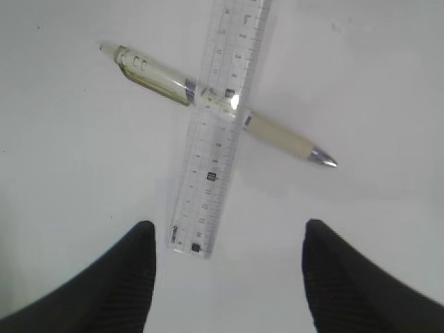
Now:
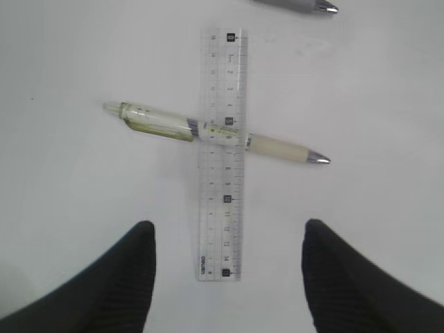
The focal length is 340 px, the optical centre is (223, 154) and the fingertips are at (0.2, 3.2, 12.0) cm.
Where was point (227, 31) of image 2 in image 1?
out of view
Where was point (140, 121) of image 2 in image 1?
[135, 71]
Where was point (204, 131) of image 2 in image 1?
[200, 98]
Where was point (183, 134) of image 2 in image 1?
[178, 96]
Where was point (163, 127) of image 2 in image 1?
[158, 84]
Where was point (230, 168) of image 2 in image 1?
[221, 146]
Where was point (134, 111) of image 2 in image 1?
[131, 59]
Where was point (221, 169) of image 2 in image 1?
[210, 143]
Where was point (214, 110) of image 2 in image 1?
[215, 77]
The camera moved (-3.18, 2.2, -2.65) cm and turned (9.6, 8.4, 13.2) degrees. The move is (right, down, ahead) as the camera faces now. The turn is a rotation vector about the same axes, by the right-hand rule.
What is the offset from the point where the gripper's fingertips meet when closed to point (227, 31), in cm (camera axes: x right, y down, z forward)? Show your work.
Same point in image 1: out of view, so can't triangulate
Estimated depth ≈ 20.9 cm
Right of the camera = (x − centre x) × depth ÷ focal length = (227 − 223) × 20.9 ÷ 340 = 0.2 cm
Down from the camera = (y − centre y) × depth ÷ focal length = (31 − 154) × 20.9 ÷ 340 = -7.6 cm
Offset = (right, down, depth) − fingertips = (0.2, -7.6, 20.9) − (0.2, 3.2, 12.0) = (0.0, -10.8, 8.9) cm
If I closed now, would that point be between the fingertips? no
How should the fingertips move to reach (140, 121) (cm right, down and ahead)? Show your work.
Same point in image 1: (135, 71)
Lens distortion: small
Corrected for the turn = (135, 71) rotated by (-9.6, -8.4, -13.2) degrees = (71, 155)
Shift in x = 71 − 140 = -69 px
Pixels from centre = 71 − 223 = -152 px
Depth = (focal length × move right − pixels from centre × move ahead) ÷ shift = (340 × (-3.18) − (-152) × (-2.65)) ÷ (-69) = (-1081.2 − 402.8) ÷ (-69) = -1484 ÷ (-69) = 21.5 cm
Right of the camera = (x − centre x) × depth ÷ focal length = (140 − 223) × 21.5 ÷ 340 = -5.2 cm
Down from the camera = (y − centre y) × depth ÷ focal length = (121 − 154) × 21.5 ÷ 340 = -2.1 cm
Offset = (right, down, depth) − fingertips = (-5.2, -2.1, 21.5) − (0.2, 3.2, 12.0) = (-5.4, -5.3, 9.5) cm
If I closed now, would that point be between the fingertips? no
